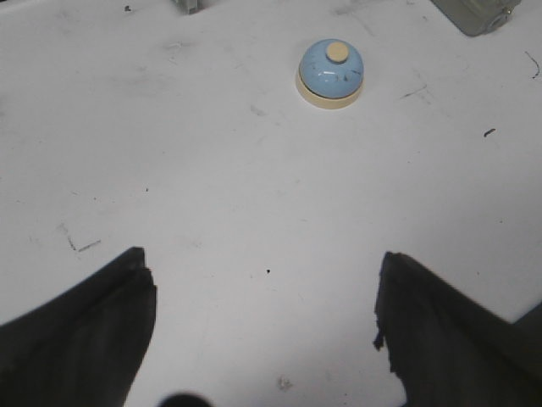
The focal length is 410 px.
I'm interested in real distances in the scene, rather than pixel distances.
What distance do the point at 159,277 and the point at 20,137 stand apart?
17.1cm

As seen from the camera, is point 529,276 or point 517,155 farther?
point 517,155

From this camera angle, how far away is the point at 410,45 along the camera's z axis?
43.4 cm

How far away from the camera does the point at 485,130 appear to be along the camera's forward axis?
395mm

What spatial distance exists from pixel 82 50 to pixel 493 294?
415mm

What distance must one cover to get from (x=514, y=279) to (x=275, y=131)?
229mm

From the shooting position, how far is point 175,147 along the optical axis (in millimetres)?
358

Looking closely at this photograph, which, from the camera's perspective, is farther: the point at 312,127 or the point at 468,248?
the point at 312,127

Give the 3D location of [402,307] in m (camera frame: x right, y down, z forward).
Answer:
(0.032, 0.030, 0.101)

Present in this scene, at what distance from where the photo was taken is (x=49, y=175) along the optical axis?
0.337m

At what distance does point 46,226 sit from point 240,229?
14.8 centimetres

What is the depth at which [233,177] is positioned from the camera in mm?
350

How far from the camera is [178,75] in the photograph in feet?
1.286

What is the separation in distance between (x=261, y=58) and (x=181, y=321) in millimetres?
254

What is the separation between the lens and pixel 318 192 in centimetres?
35.1

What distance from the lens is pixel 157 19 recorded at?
0.419 meters

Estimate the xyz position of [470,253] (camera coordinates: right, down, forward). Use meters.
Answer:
(0.161, 0.055, 0.339)

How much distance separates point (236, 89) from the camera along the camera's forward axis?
39.0 centimetres

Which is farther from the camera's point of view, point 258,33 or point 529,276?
point 258,33

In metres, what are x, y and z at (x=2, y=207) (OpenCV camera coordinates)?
(-0.207, 0.017, 0.323)

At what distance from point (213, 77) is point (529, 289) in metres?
0.323

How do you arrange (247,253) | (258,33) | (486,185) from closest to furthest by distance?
(247,253), (486,185), (258,33)

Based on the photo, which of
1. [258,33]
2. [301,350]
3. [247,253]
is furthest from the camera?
[258,33]
